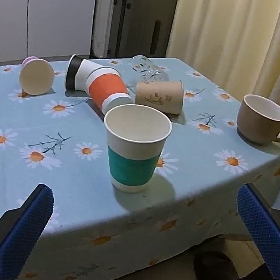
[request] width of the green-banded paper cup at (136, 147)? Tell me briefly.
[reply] Approximately 6.2 cm.
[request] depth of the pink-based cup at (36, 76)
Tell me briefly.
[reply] 42.1 cm, roughly.
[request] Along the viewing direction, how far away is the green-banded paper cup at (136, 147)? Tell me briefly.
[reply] Depth: 23.0 cm.
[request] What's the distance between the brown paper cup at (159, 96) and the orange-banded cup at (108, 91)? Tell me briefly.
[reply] About 9.6 cm, straight-line.
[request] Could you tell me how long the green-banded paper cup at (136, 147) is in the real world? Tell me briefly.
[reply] close to 10.4 cm
